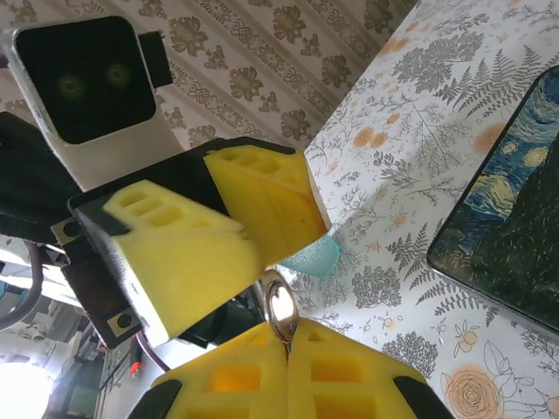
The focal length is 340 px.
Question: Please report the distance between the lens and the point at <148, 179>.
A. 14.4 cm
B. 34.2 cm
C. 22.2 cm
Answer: A. 14.4 cm

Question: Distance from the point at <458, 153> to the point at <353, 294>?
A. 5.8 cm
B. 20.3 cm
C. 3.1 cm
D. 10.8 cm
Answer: B. 20.3 cm

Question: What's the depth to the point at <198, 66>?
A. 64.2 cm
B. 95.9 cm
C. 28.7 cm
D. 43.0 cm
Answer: A. 64.2 cm

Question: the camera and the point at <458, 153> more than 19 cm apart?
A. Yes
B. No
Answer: A. Yes

